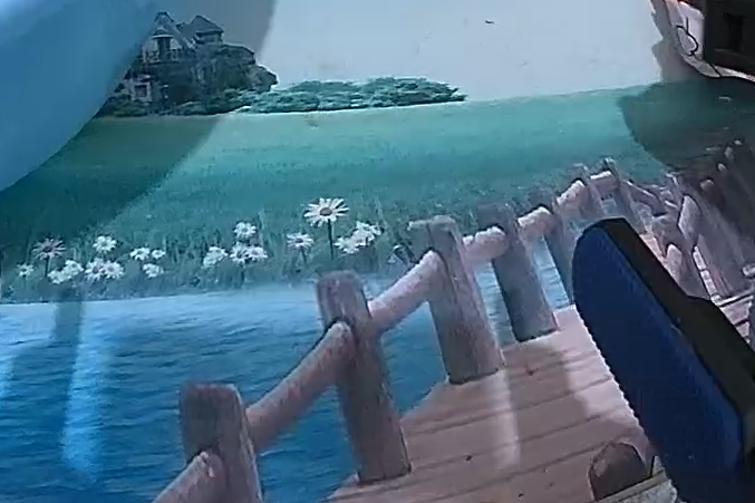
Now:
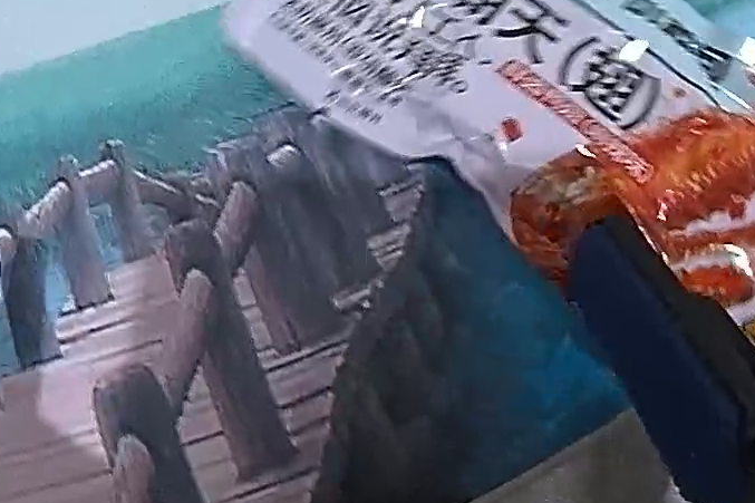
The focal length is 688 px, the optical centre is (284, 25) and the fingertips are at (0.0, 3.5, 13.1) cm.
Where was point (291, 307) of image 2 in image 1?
[724, 272]
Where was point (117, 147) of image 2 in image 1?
[611, 163]
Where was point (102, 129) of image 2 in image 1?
[603, 150]
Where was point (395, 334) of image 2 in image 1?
out of view
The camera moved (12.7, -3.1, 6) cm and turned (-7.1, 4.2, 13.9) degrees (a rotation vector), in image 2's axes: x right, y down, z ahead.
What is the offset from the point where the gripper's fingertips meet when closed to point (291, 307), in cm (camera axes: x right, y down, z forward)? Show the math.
In image 1: (724, 272)
Lens distortion: too large to triangulate
Depth by eye: about 11.8 cm
Right of the camera: about 0.1 cm
Down from the camera: about 5.1 cm
Offset = (right, down, depth) - fingertips = (0.1, 5.1, 11.8) - (0.0, 3.5, 13.1) = (0.1, 1.6, -1.3) cm
If I closed now, would that point be between the fingertips? maybe
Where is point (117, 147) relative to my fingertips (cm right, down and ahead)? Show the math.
In image 1: (611, 163)
Lens distortion: too large to triangulate
Depth by eye: about 14.2 cm
Right of the camera: about -3.6 cm
Down from the camera: about 2.6 cm
Offset = (right, down, depth) - fingertips = (-3.6, 2.6, 14.2) - (0.0, 3.5, 13.1) = (-3.6, -0.9, 1.1) cm
If I closed now, would that point be between the fingertips? maybe
